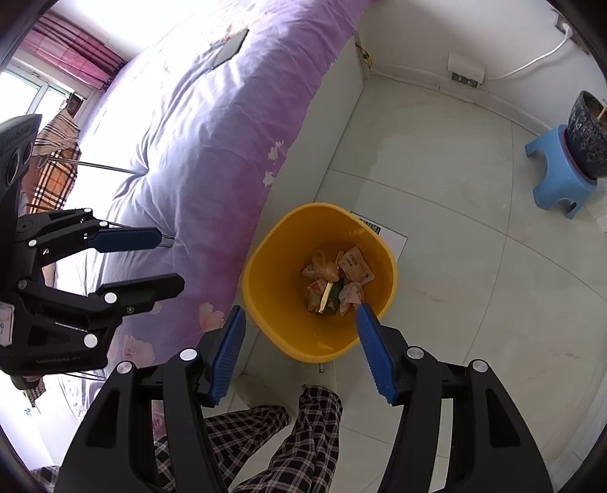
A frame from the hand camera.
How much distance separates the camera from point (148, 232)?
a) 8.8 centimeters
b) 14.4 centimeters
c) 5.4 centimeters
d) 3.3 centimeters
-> b
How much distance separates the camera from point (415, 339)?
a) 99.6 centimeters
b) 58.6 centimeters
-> b
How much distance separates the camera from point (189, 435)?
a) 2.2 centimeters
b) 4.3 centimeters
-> b
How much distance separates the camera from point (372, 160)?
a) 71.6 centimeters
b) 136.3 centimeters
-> a
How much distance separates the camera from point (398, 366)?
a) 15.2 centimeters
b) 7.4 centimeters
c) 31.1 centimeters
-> b
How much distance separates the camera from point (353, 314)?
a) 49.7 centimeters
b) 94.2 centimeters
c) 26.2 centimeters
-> a
